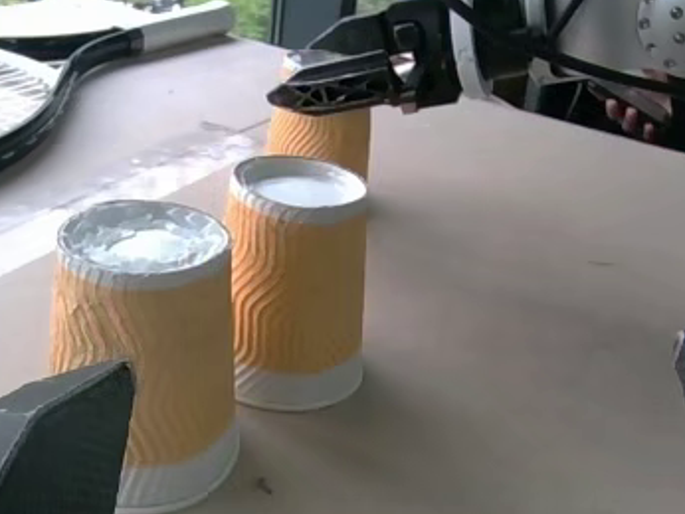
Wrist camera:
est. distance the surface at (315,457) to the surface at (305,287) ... 6.3 centimetres
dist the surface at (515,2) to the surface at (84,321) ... 26.2 centimetres
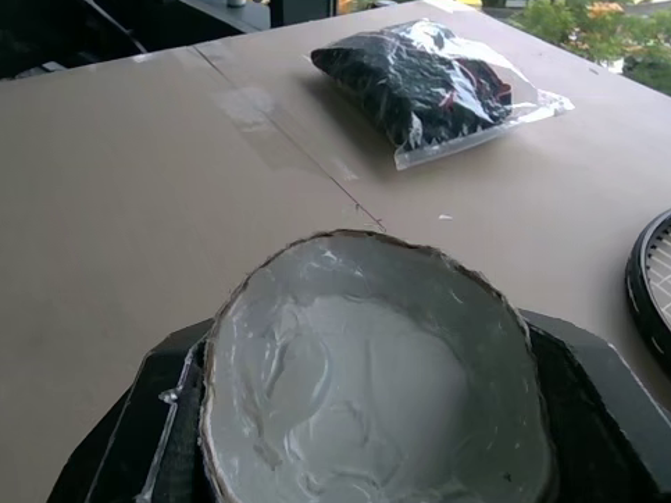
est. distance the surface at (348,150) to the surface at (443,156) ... 8.2 centimetres
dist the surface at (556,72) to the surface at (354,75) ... 25.3 centimetres
